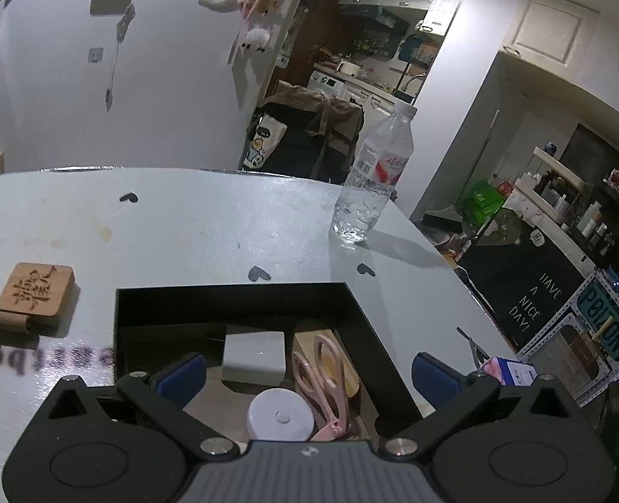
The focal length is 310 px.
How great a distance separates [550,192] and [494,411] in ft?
5.166

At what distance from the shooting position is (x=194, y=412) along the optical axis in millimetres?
205

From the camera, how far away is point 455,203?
5.968 ft

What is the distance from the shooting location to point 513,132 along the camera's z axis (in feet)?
5.256

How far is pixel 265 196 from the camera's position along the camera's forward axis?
50.5 centimetres

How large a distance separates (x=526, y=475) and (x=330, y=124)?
1.290m

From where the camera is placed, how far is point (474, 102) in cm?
138.6

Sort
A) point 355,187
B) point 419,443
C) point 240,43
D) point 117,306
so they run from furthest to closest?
point 240,43
point 355,187
point 117,306
point 419,443

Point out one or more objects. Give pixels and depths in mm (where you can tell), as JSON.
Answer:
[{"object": "black open box", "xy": [230, 300], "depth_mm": 243}, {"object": "grey block", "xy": [255, 355], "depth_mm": 235}, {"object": "carved wooden block", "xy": [37, 295]}, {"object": "round white case", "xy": [281, 415], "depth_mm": 211}]

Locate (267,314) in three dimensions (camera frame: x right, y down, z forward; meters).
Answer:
(-0.037, 0.055, 0.269)

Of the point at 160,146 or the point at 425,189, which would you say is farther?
the point at 425,189

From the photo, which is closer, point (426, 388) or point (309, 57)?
point (426, 388)

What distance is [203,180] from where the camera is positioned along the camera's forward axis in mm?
481

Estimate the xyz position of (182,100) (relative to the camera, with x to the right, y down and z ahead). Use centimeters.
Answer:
(-46.8, -57.3, 100.2)

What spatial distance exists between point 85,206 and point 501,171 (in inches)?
83.96

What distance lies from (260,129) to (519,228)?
1.279m

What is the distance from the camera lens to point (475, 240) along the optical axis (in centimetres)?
154.9

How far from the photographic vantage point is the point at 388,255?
48.9 cm
